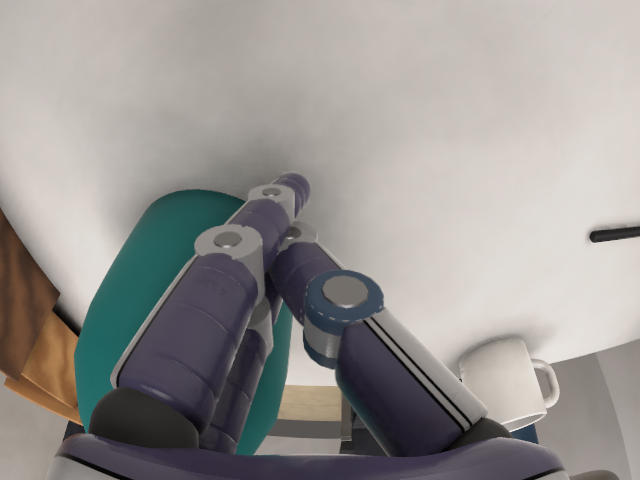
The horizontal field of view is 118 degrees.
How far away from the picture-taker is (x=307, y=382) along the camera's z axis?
0.333m

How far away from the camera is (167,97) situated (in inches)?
4.77

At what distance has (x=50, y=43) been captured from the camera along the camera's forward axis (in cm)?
9.2

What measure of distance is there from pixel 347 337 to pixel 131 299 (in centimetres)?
8.7

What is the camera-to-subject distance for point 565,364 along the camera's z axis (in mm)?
881

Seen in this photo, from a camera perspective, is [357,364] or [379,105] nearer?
[357,364]

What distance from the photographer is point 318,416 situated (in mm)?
2929

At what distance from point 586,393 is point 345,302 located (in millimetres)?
1268

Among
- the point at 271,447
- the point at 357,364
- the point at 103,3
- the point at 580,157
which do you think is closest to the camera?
the point at 357,364

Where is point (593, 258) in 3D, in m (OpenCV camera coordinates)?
(0.223, 0.015, 0.184)

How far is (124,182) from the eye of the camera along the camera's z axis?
15.3 cm

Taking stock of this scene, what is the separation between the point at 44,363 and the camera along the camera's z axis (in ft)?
0.709

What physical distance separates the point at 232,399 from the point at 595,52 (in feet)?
0.666

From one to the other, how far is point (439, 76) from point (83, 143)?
7.33 inches

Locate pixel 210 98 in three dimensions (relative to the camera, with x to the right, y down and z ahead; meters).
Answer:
(-0.049, -0.063, 0.123)

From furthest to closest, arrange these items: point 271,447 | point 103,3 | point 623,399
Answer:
1. point 271,447
2. point 623,399
3. point 103,3

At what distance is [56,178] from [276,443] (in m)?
4.723

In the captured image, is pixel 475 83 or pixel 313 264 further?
pixel 475 83

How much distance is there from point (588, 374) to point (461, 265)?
1120 millimetres

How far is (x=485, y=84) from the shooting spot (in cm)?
11.2

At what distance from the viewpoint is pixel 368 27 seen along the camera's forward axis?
101 millimetres

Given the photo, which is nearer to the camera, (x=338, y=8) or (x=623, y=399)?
(x=338, y=8)

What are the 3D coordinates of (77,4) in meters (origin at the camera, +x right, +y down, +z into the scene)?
(-0.113, -0.109, 0.082)
